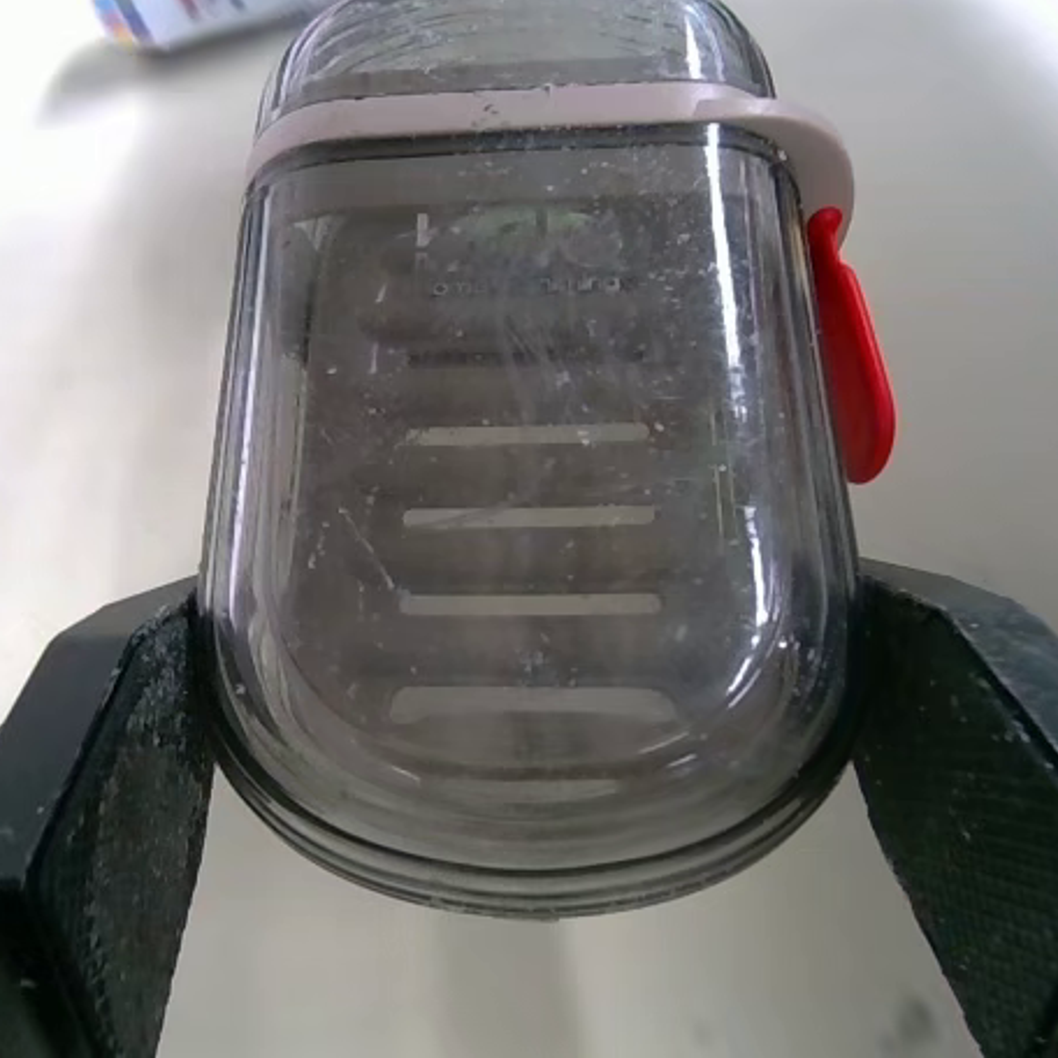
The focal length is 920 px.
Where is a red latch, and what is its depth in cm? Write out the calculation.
Pixel: (854, 374)
Edges: (823, 208), (876, 475)
Size in the image = √((876 − 823)² + (475 − 208)²) = 272 px
Physical size ≈ 3.0 cm
Distance from the camera = focal length × physical size ÷ size in the image = 920 × 3.0 ÷ 272 = 10.1 cm
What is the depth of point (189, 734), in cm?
8.9
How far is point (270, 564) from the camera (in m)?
0.086
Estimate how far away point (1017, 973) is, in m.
0.066
